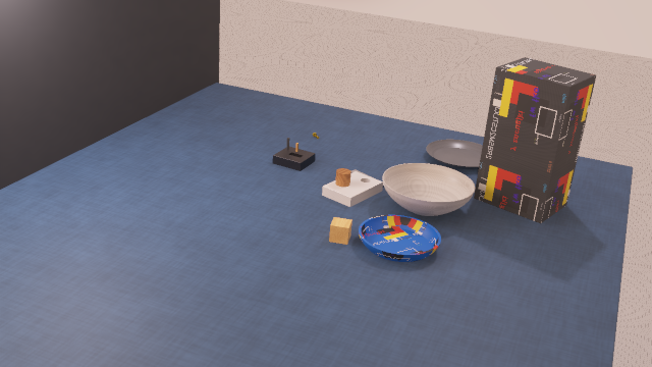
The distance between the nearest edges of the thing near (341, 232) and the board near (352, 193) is 10.2 cm.
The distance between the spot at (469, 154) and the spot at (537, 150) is 29.6 cm.
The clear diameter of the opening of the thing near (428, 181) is 15.5 cm.
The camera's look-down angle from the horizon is 25 deg.
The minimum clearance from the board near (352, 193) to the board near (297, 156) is 9.3 cm.
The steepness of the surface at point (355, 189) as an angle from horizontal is 4 deg.
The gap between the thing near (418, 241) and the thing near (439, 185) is 1.8 cm.
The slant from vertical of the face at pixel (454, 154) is 90 deg.
